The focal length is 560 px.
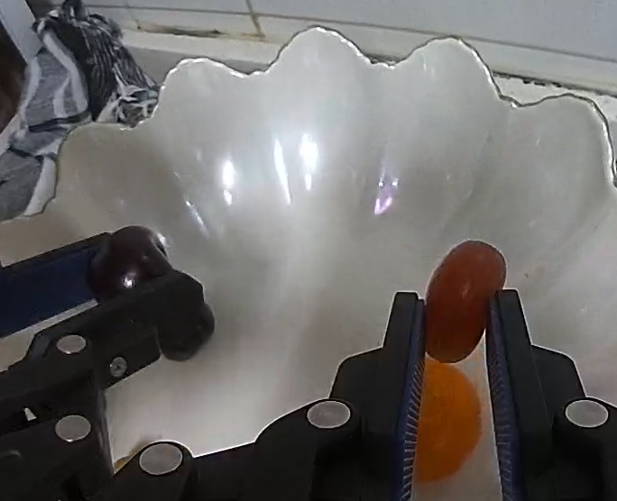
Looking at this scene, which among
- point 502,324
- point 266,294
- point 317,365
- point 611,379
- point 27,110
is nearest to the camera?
point 502,324

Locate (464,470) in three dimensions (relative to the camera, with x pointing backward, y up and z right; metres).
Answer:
(-0.182, -0.080, 0.050)

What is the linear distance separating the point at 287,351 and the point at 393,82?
121mm

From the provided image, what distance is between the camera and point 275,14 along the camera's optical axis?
26.6 centimetres

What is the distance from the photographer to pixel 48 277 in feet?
0.497

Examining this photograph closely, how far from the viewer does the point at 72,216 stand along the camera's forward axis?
0.791 feet

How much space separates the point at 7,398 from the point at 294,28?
22.8cm

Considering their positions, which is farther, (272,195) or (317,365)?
(272,195)

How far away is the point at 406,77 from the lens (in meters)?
0.220

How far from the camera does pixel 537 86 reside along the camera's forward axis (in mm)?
219

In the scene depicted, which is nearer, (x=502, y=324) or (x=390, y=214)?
(x=502, y=324)

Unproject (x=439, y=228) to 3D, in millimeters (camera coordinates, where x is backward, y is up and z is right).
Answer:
(-227, 9, 55)

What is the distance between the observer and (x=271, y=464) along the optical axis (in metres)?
0.075

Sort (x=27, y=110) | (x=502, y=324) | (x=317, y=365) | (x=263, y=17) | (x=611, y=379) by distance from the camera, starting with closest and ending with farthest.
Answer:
(x=502, y=324) < (x=611, y=379) < (x=317, y=365) < (x=263, y=17) < (x=27, y=110)

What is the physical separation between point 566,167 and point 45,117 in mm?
303

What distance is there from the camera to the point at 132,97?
1.019ft

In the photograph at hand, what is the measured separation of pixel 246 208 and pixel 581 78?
0.160 metres

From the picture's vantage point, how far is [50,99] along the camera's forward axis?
320 millimetres

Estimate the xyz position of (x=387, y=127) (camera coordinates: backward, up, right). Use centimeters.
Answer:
(-23.0, 5.2, 3.3)

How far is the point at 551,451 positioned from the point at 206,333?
0.572 feet

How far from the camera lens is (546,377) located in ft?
0.290

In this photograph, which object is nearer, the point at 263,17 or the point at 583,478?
the point at 583,478

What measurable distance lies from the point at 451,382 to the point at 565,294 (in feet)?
0.188
